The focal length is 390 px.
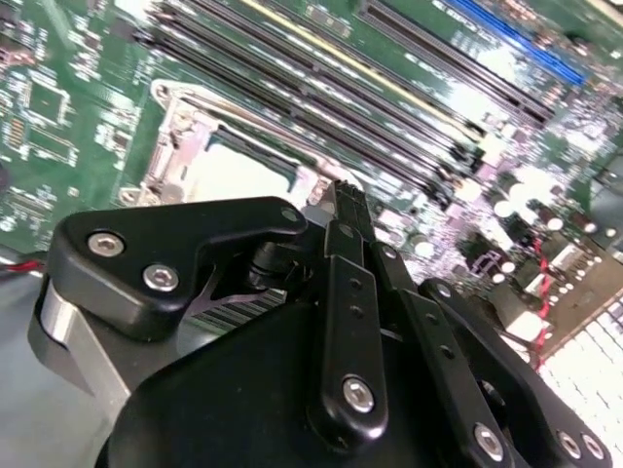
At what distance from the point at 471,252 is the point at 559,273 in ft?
0.134

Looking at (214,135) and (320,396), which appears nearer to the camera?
(320,396)

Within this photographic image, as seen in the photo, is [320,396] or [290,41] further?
[290,41]

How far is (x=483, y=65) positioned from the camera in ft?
0.500

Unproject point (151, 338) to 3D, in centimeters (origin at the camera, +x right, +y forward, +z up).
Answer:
(-3.0, 7.1, -2.0)

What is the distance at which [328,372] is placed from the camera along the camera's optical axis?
0.065 metres

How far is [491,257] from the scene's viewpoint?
184mm

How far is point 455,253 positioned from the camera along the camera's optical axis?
19.8cm

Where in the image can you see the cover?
(180, 146)

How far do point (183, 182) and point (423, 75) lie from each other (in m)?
0.114

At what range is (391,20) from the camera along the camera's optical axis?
142 mm

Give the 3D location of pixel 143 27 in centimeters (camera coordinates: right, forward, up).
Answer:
(-6.3, 14.4, 7.7)

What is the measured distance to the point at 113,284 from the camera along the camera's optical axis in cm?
6.7

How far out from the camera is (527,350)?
19.0 cm

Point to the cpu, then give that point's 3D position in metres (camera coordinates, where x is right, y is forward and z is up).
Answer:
[229,175], at (-0.037, 0.173, 0.025)

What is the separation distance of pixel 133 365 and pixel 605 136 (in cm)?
20.1

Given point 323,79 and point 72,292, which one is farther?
point 323,79

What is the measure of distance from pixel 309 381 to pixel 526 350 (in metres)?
0.166

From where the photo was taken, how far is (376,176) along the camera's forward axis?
179mm
